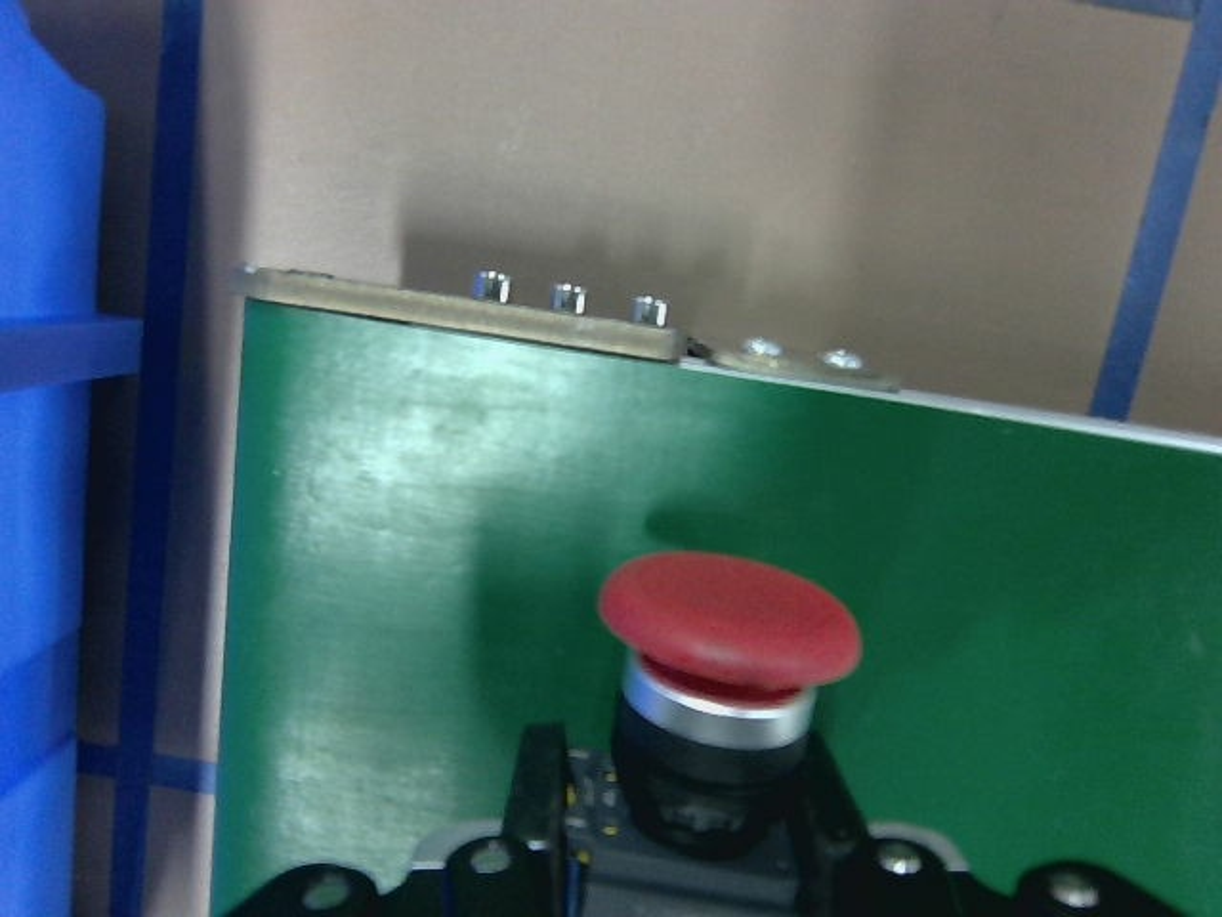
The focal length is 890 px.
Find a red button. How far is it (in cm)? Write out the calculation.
Location: (745, 625)
Edge pixels: (601, 594), (859, 656)
Span in pixels = √((859 − 601)² + (656 − 594)²) = 265 px
Real span ≈ 4.1 cm
Depth = focal length × real span / span in pixels = 890 × 4.1 / 265 = 13.8 cm
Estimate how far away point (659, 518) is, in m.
0.161
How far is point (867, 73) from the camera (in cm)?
20.7
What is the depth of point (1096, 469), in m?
0.157
